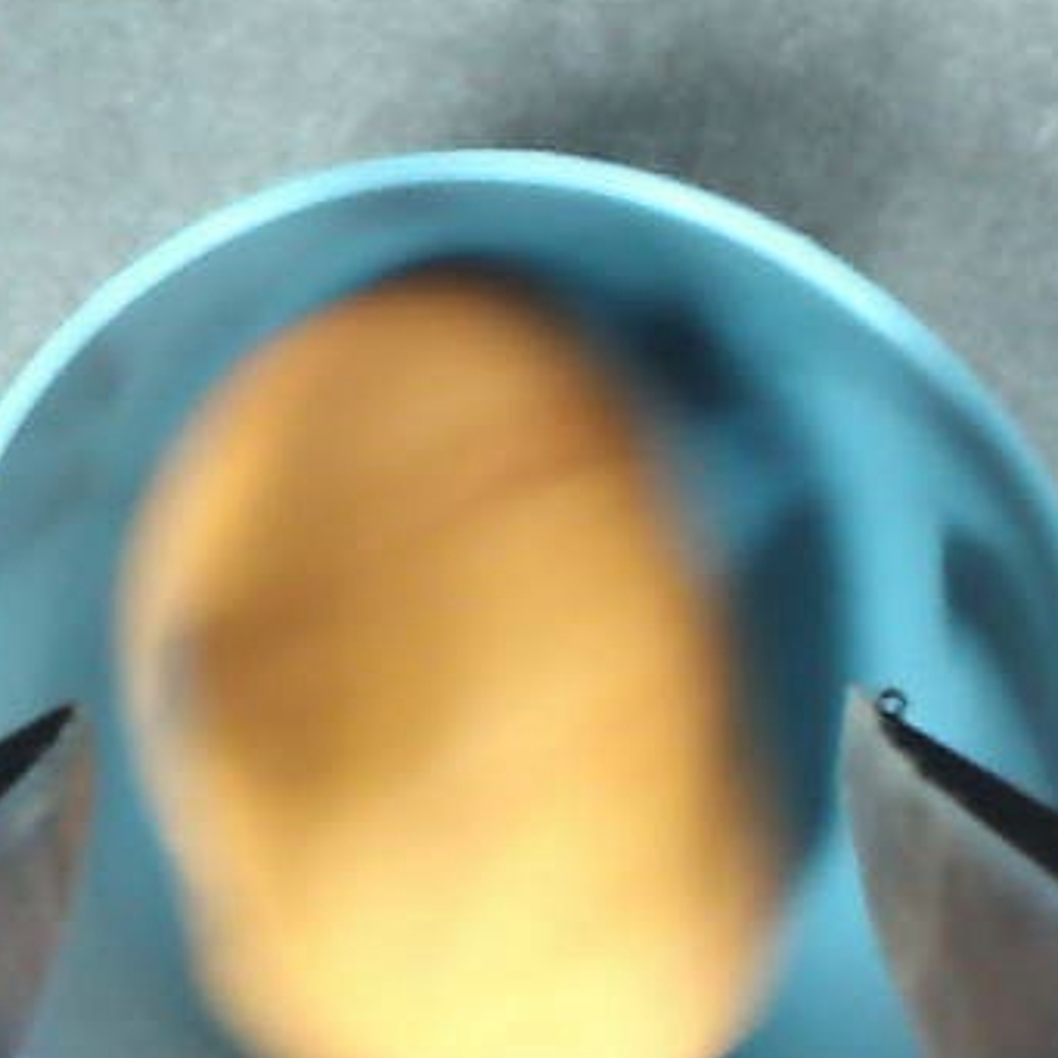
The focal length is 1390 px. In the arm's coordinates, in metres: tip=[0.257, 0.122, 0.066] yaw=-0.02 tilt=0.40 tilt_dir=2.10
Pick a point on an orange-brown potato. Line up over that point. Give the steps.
Orange-brown potato: pixel (442, 708)
Spot straight below the gripper: (479, 740)
Error right in the image ≈ -0.004 m
Error up in the image ≈ 0.003 m
Image right, in the arm's axes = (cos(yaw), sin(yaw)) = (cos(-0.02), sin(-0.02)) = (1.000, -0.020)
Image up, in the arm's axes = (-sin(yaw), cos(yaw)) = (0.020, 1.000)
Move = error right × image right + error up × image up = -0.004 × (1.000, -0.020) + 0.003 × (0.020, 1.000) = (-0.004, 0.003) m
Target = tip + move = (0.257, 0.122) + (-0.004, 0.003) = (0.253, 0.125) m
Distance to move = √((-0.004)² + 0.003²) = 0.005 m
Lined up before the move (within 0.02 m)? 0.005 < 0.02, so yes
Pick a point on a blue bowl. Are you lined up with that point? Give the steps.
Blue bowl: pixel (954, 538)
Spot straight below the gripper: (479, 740)
Error right in the image ≈ 0.045 m
Error up in the image ≈ 0.019 m
Image right, in the arm's axes = (cos(yaw), sin(yaw)) = (cos(-0.02), sin(-0.02)) = (1.000, -0.020)
Image up, in the arm's axes = (-sin(yaw), cos(yaw)) = (0.020, 1.000)
Move = error right × image right + error up × image up = 0.045 × (1.000, -0.020) + 0.019 × (0.020, 1.000) = (0.045, 0.018) m
Target = tip + move = (0.257, 0.122) + (0.045, 0.018) = (0.302, 0.140) m
Distance to move = √(0.045² + 0.018²) = 0.048 m
Lined up (within 0.02 m)? 0.048 ≥ 0.02, so no
